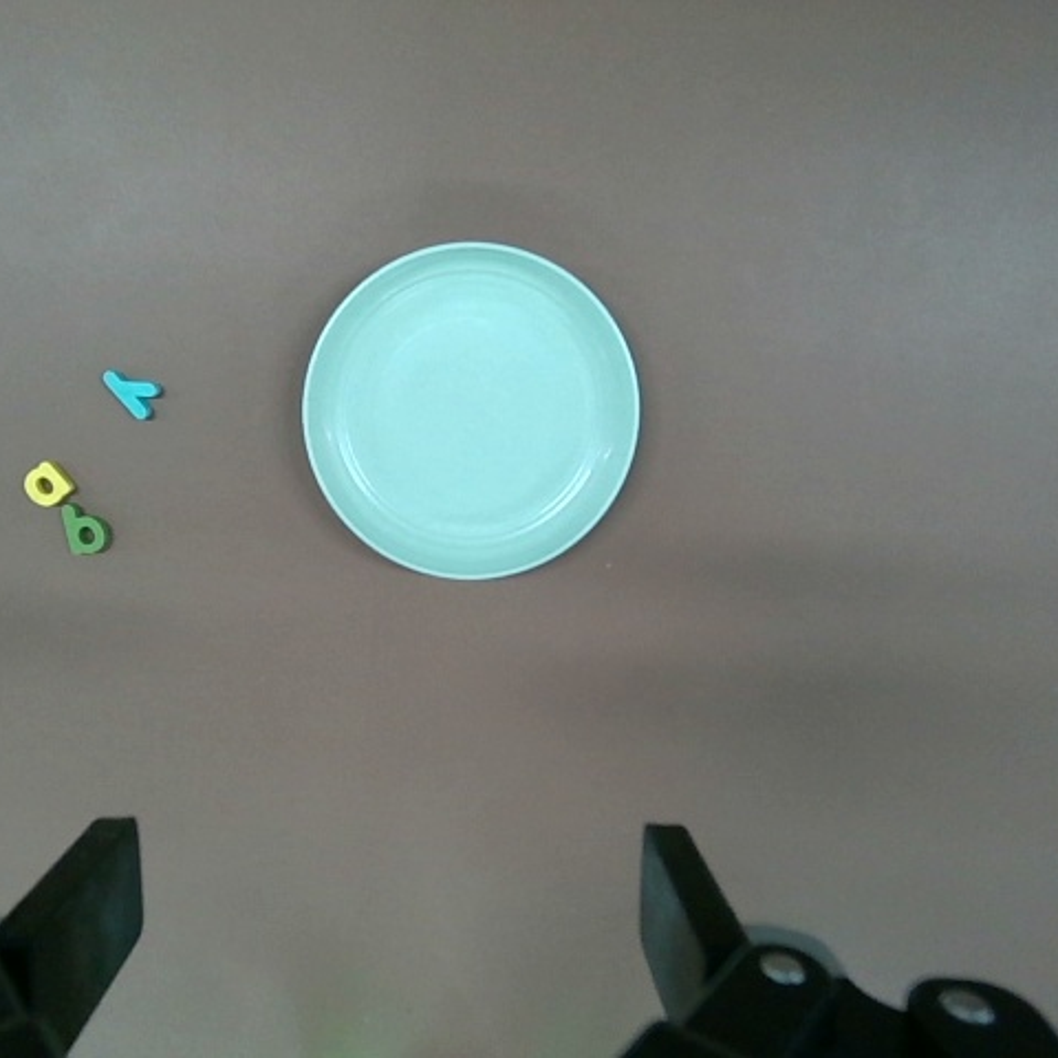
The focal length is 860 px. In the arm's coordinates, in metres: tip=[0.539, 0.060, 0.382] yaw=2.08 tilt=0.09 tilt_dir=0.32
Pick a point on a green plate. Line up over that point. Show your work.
Green plate: at (472, 397)
Spot straight below the gripper: (441, 507)
Gap right in the picture ≈ 0.021 m
Gap up in the picture ≈ 0.068 m
Picture right, in the arm's axes = (cos(yaw), sin(yaw)) = (cos(2.08), sin(2.08)) = (-0.487, 0.873)
Picture up, in the arm's axes = (-sin(yaw), cos(yaw)) = (-0.873, -0.487)
Move = gap right × picture right + gap up × picture up = 0.021 × (-0.487, 0.873) + 0.068 × (-0.873, -0.487) = (-0.070, -0.015) m
Goal = tip + move = (0.539, 0.060) + (-0.070, -0.015) = (0.469, 0.045) m
Length of the move = √((-0.070)² + (-0.015)²) = 0.072 m
Lined up before the move (within 0.02 m)? 0.072 ≥ 0.02, so no
